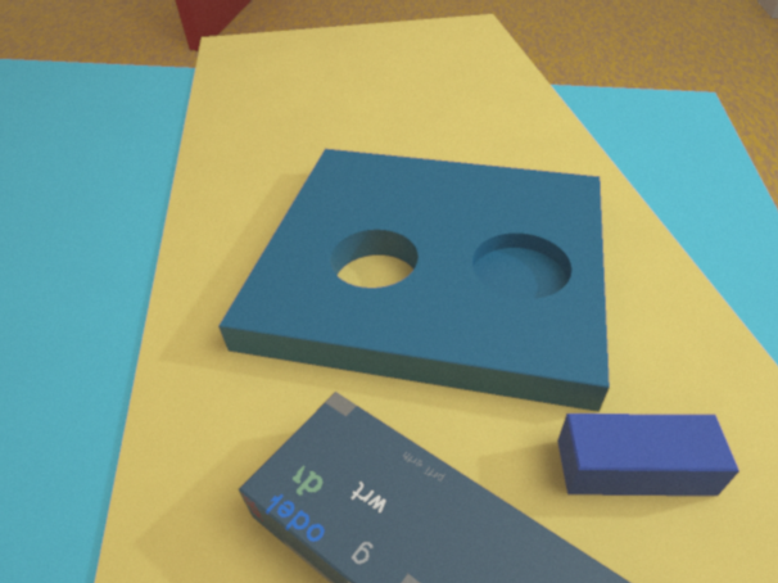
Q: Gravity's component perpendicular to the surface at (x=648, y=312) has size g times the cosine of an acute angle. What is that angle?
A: approximately 0 deg
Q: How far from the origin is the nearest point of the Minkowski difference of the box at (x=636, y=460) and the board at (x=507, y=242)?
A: approximately 15 millimetres
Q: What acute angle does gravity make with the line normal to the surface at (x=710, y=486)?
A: approximately 90 deg
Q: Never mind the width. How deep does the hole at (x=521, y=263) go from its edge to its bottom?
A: approximately 11 millimetres
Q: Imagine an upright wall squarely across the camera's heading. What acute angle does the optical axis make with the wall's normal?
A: approximately 45 deg
